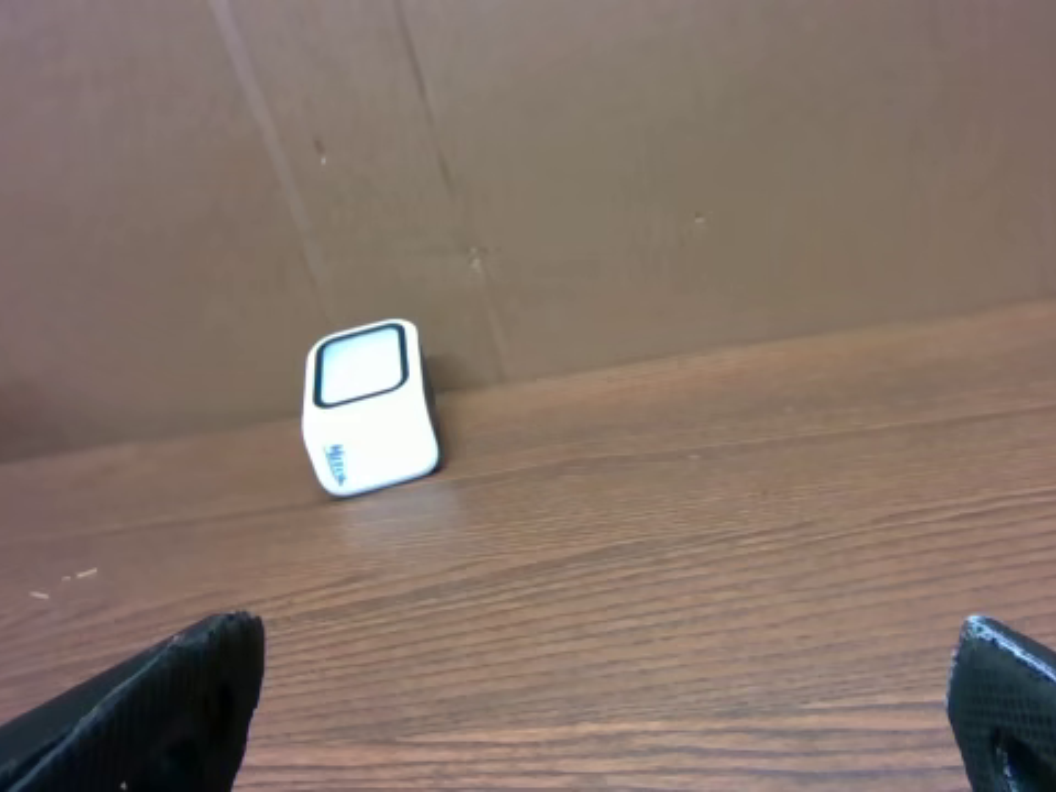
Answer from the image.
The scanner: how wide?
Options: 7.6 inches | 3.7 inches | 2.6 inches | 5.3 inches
3.7 inches
